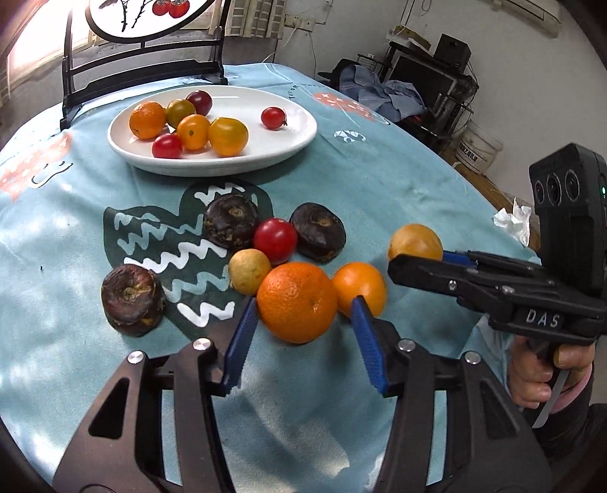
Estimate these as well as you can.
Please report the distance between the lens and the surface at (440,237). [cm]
Around 22.1 cm

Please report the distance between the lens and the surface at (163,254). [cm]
Around 14.0 cm

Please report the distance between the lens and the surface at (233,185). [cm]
Around 19.5 cm

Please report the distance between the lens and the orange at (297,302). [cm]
Around 10.8 cm

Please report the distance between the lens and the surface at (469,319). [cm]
Around 15.9 cm

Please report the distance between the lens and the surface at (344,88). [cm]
Around 99.0 cm

